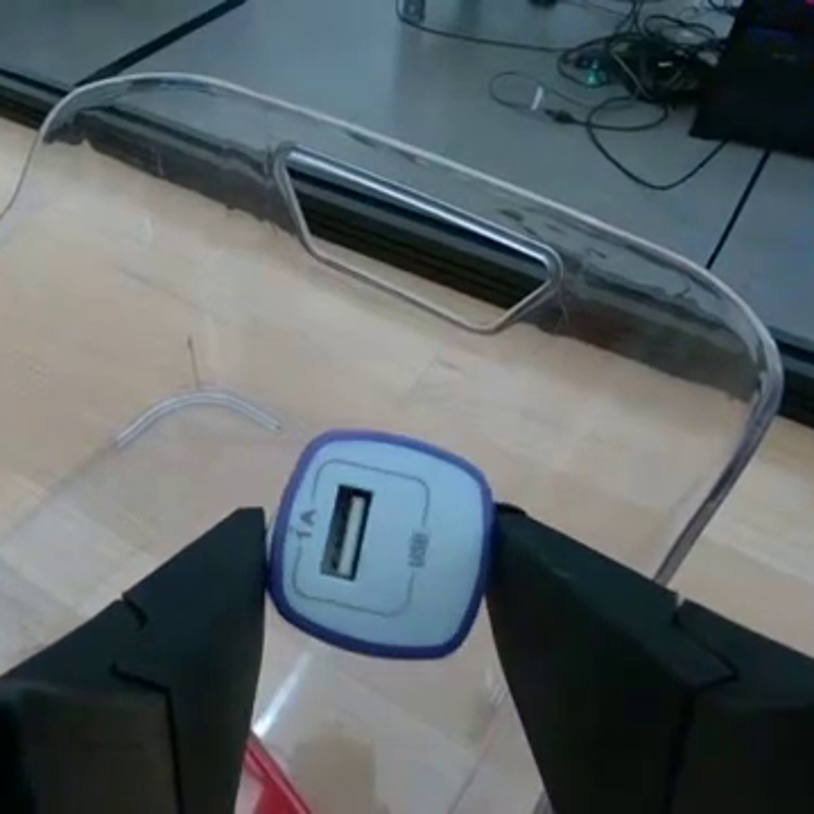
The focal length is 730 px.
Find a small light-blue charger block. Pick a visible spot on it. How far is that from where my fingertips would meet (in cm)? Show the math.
Where the fingertips would meet: at (372, 534), depth ≈ 10.9 cm
Small light-blue charger block: at (380, 543), depth ≈ 9.7 cm
Ahead = object depth - fingertip depth = 9.7 - 10.9 = -1.2 cm
Right of the fingertips ≈ 0.0 cm
Down from the fingertips ≈ -0.1 cm
Total distance = √(ahead² + right² + down²) = √((-1.2)² + 0.0² + (-0.1)²) = 1.2 cm
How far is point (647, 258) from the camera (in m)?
0.160
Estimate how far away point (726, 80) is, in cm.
188.7
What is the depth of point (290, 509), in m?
0.099
